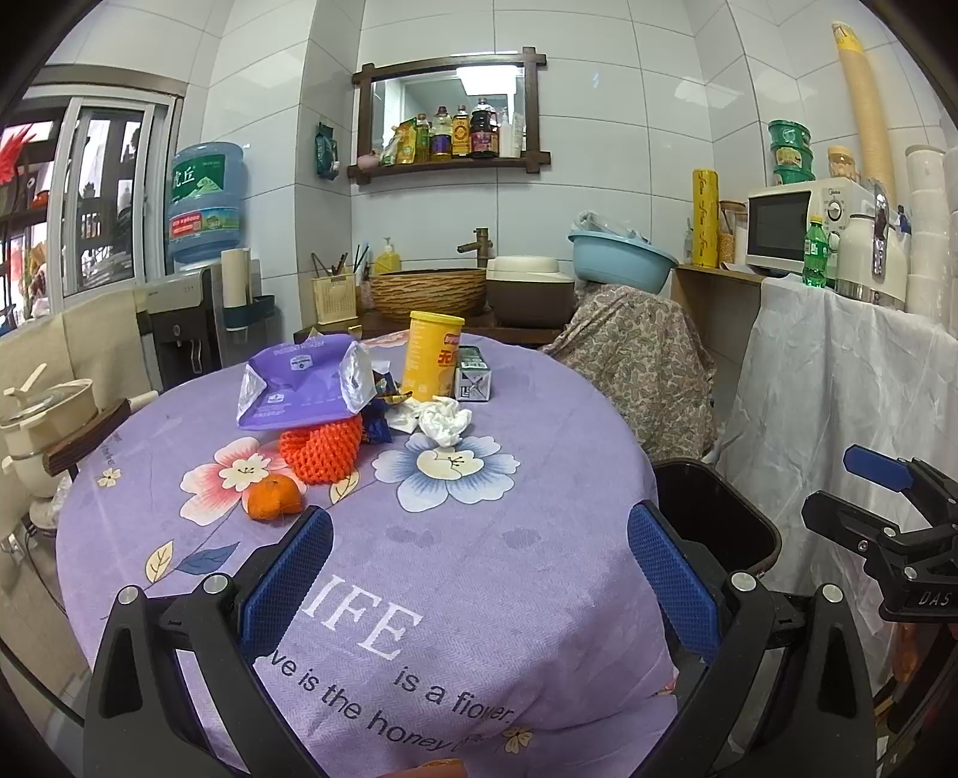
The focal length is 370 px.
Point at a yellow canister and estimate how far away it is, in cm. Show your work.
Pixel: (430, 349)
Opposite edges: (406, 353), (456, 361)
Size in pixels = sqrt((456 - 406)^2 + (361 - 353)^2) = 51 px
Physical size: about 6.4 cm
Distance = focal length * physical size / size in pixels = 370 * 6.4 / 51 = 46.4 cm
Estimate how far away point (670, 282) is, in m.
1.261
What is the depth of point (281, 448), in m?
0.320
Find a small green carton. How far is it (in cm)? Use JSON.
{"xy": [473, 376], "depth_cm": 47.2}
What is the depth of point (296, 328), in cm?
107.4
